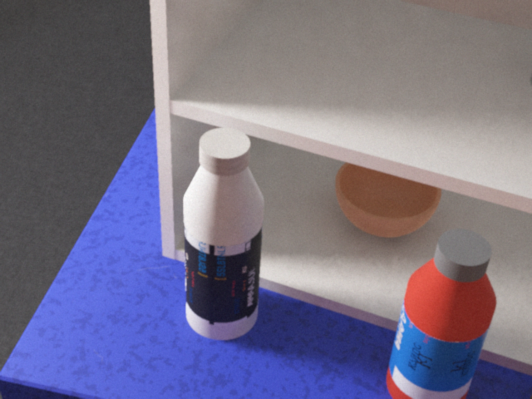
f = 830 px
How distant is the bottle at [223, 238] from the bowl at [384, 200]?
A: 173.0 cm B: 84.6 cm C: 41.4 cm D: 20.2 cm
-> D: 20.2 cm
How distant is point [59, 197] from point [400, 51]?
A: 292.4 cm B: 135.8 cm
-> B: 135.8 cm
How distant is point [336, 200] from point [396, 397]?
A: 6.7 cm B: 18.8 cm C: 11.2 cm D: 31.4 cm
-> B: 18.8 cm
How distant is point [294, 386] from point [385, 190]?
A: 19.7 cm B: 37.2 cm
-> A: 19.7 cm
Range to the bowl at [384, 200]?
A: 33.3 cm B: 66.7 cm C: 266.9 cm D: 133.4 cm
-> B: 66.7 cm
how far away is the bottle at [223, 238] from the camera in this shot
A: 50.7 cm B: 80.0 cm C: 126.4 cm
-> A: 50.7 cm
